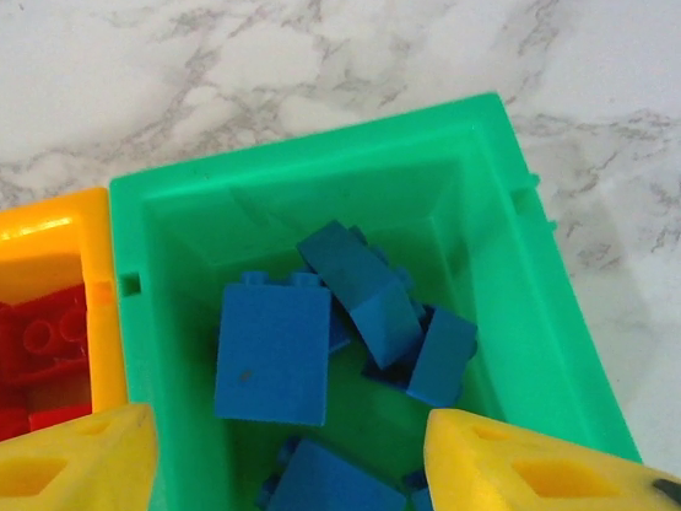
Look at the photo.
- The gripper tips — how far from the green bin at (264, 211)?
- 8.9 cm
